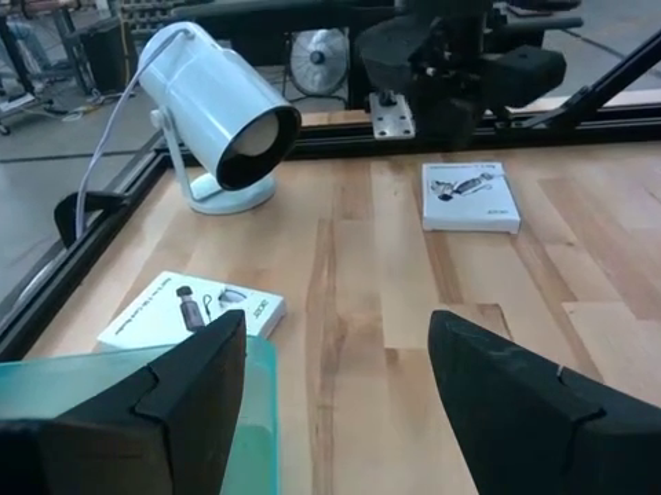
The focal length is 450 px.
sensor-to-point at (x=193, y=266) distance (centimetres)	42
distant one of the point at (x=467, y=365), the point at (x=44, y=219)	point at (x=44, y=219)
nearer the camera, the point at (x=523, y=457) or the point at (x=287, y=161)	point at (x=523, y=457)
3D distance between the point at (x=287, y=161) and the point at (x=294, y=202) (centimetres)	12
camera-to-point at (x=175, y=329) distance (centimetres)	33
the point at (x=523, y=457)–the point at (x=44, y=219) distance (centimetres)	284
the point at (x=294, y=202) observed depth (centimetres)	51
